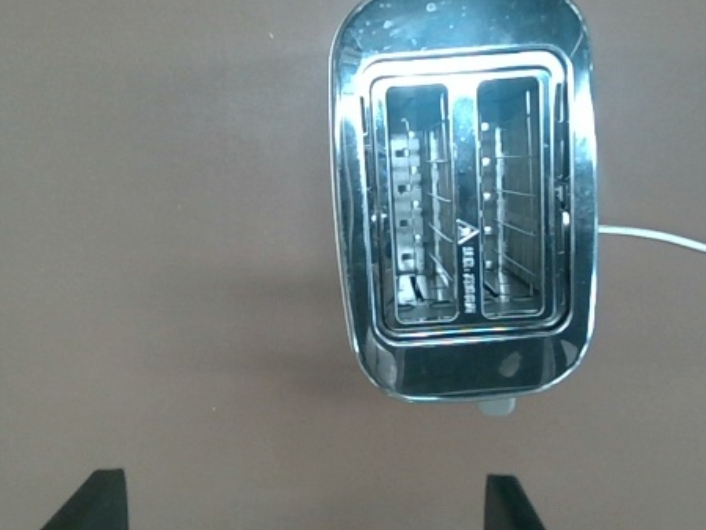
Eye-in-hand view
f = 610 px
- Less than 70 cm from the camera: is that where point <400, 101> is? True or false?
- true
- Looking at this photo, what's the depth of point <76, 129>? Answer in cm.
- 53.5 cm
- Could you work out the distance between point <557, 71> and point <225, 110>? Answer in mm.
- 295 mm
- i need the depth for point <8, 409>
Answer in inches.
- 22.8 in
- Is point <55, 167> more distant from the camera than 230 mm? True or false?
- true
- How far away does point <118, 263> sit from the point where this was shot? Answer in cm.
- 55.4 cm
